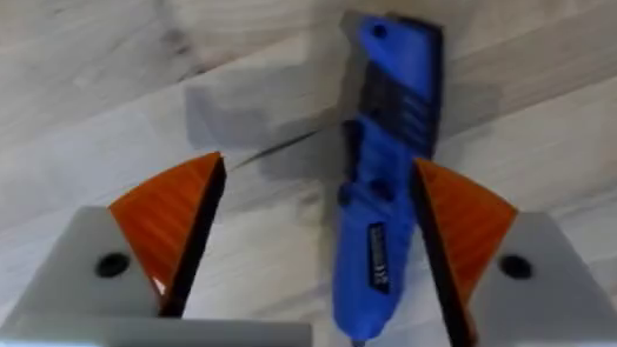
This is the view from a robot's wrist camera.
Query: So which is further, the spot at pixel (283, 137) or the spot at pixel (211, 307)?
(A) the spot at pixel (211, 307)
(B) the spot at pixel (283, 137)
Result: A
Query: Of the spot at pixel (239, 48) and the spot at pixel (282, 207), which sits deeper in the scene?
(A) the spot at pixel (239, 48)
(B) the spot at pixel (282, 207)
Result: B
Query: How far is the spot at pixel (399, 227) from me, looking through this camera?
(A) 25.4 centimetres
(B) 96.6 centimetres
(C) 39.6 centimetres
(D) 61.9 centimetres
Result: A
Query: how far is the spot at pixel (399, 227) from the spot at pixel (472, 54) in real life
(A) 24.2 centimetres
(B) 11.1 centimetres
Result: B
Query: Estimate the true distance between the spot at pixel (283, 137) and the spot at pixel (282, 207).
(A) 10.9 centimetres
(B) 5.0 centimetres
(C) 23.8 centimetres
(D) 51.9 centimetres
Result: B
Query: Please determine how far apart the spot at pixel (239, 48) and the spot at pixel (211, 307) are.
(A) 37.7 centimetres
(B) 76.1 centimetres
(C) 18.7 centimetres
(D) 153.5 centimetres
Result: C
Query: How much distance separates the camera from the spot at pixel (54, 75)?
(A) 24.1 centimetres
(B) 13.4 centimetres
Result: A
